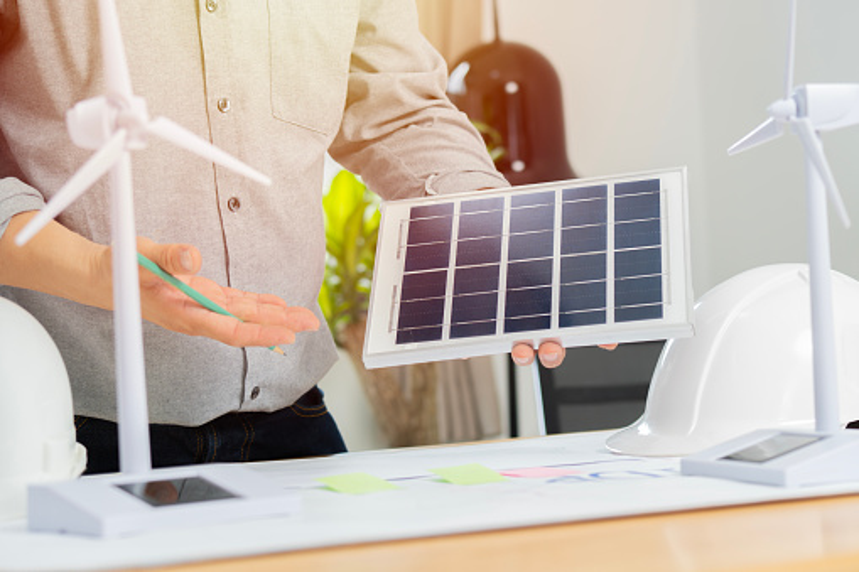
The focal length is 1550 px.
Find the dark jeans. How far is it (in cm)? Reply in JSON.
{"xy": [223, 437], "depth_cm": 187.1}
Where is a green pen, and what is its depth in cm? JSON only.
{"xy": [189, 291], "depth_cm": 144.7}
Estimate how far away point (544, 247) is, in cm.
170.7
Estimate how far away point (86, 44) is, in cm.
180.3
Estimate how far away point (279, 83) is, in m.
1.954
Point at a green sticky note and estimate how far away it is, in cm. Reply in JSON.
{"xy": [356, 483], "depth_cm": 149.1}
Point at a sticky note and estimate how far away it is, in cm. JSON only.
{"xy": [539, 473], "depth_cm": 152.4}
